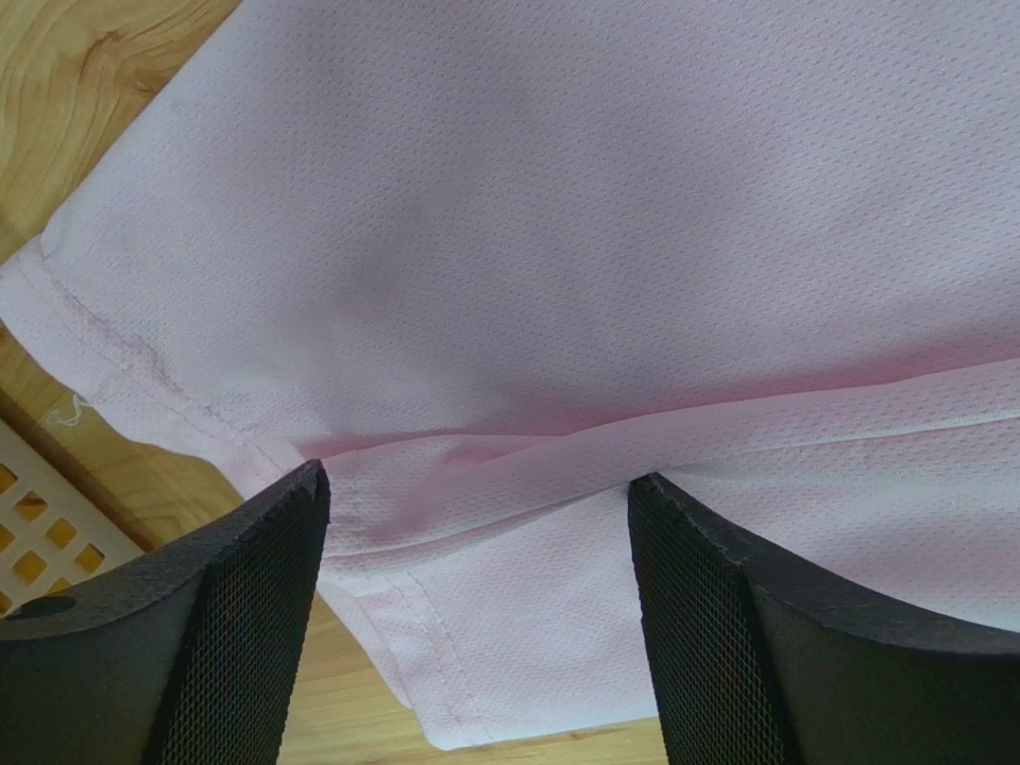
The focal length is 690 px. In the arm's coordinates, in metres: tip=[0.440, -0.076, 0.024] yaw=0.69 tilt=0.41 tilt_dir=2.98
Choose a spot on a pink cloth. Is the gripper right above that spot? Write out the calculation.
Pink cloth: pixel (514, 253)
Going straight down, the gripper lands at: (480, 468)
Error right in the image ≈ 0.005 m
Error up in the image ≈ 0.048 m
Image right, in the arm's axes = (cos(yaw), sin(yaw)) = (cos(0.69), sin(0.69)) = (0.771, 0.637)
Image up, in the arm's axes = (-sin(yaw), cos(yaw)) = (-0.637, 0.771)
Move = error right × image right + error up × image up = 0.005 × (0.771, 0.637) + 0.048 × (-0.637, 0.771) = (-0.027, 0.040) m
Goal = tip + move = (0.440, -0.076) + (-0.027, 0.040) = (0.413, -0.036) m
Distance to move = √((-0.027)² + 0.040²) = 0.048 m
Lined up (within 0.02 m)? 0.048 ≥ 0.02, so no
